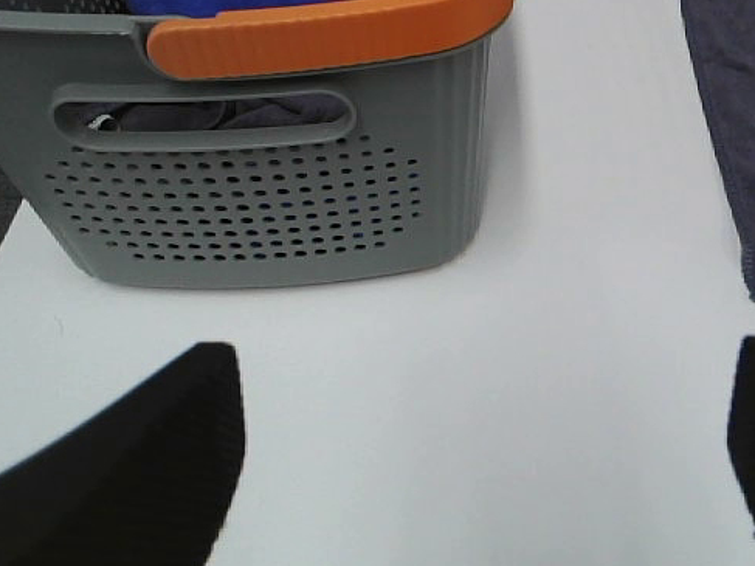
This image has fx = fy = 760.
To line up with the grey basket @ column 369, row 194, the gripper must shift left.
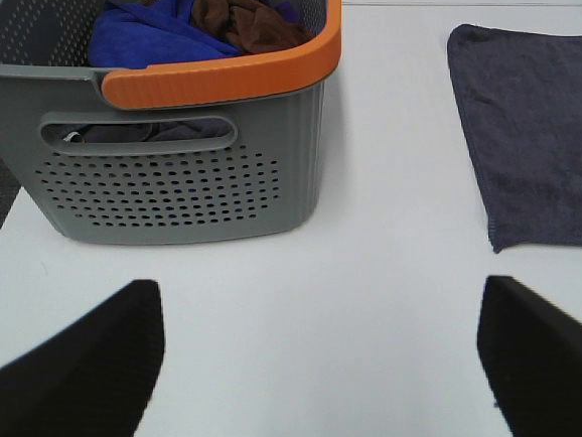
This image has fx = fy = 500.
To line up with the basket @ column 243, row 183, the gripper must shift left.
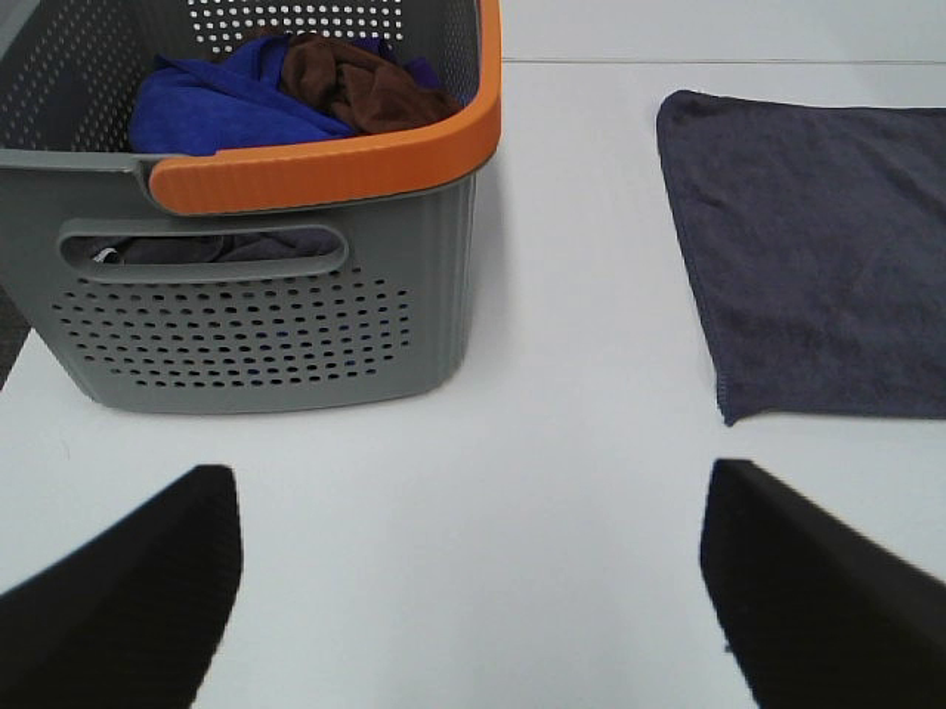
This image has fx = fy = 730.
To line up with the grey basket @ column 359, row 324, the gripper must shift left.
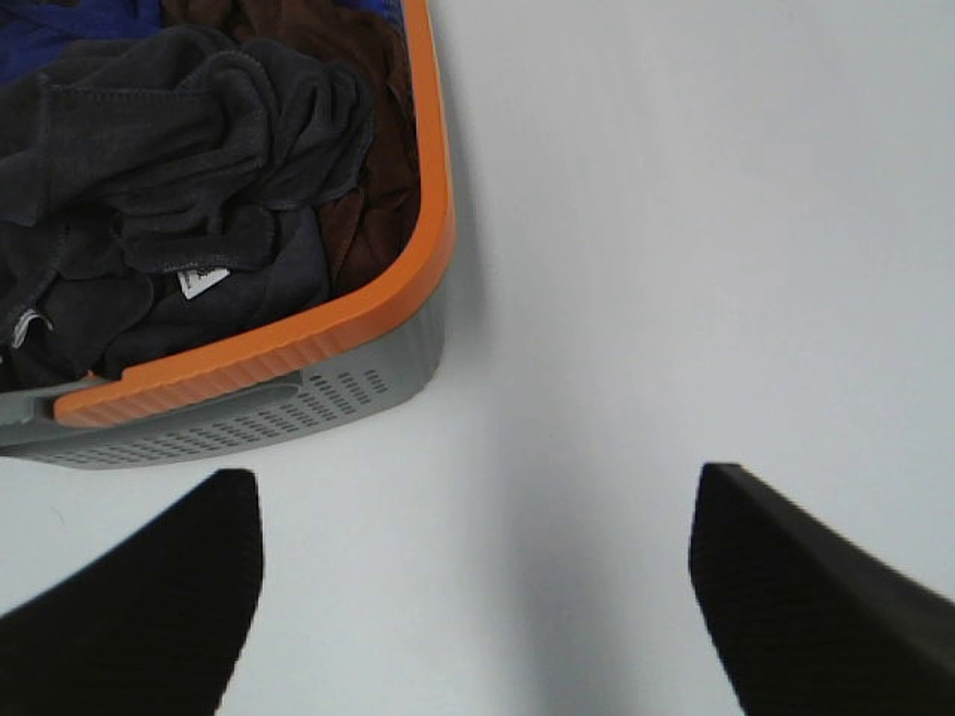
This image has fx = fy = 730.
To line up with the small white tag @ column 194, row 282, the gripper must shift left.
